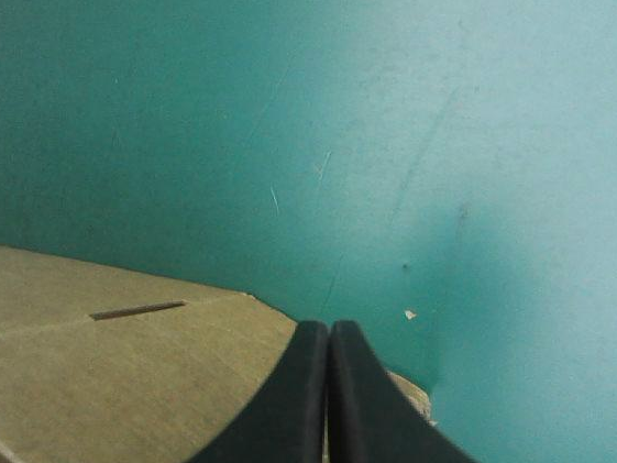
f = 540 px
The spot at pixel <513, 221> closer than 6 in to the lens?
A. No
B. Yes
A. No

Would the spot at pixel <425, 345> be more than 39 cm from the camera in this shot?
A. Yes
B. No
B. No

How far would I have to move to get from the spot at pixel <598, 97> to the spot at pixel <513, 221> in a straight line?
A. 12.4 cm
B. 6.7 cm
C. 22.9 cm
B. 6.7 cm

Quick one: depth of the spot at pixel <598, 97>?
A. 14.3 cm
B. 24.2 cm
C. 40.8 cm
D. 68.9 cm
B. 24.2 cm

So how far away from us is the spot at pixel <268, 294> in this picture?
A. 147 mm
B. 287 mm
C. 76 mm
B. 287 mm

